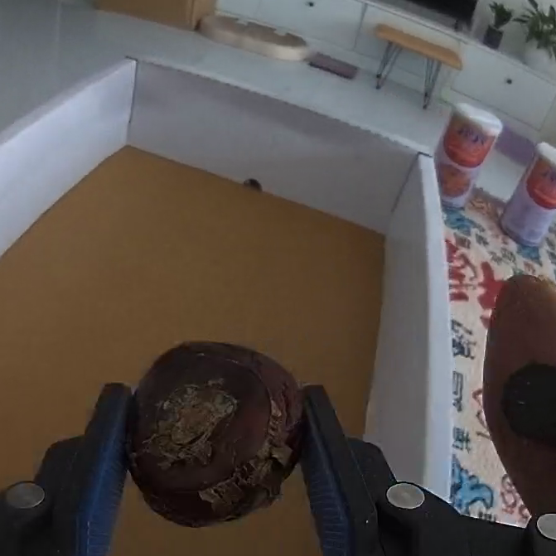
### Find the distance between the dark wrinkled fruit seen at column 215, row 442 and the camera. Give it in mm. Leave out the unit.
94

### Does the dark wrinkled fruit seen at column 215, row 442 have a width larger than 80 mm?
No

